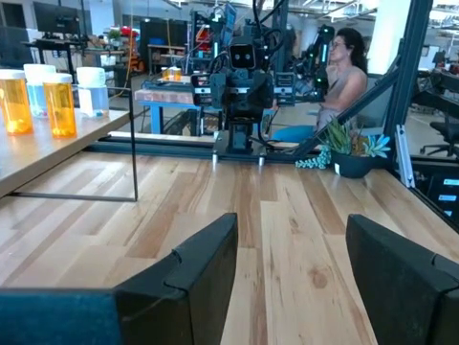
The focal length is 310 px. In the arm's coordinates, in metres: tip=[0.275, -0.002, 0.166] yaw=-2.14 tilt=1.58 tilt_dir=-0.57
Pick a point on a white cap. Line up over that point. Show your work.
White cap: pixel (1, 75)
Going straight down, the gripper lands: below the picture
Offset right in the picture ≈ -0.272 m
Offset up in the picture ≈ 0.212 m
Picture right, in the arm's axes = (cos(yaw), sin(yaw)) = (cos(-2.14), sin(-2.14)) = (-0.539, -0.842)
Picture up, in the arm's axes = (-sin(yaw), cos(yaw)) = (0.842, -0.539)
Move = offset right · picture right + offset up · picture up = -0.272 · (-0.539, -0.842) + 0.212 · (0.842, -0.539) = (0.325, 0.115) m
Target = tip + move = (0.275, -0.002) + (0.325, 0.115) = (0.600, 0.113) m
Length of the move = √(0.325² + 0.115²) = 0.345 m
Already lined up (within 0.02 m)? 0.345 ≥ 0.02, so no
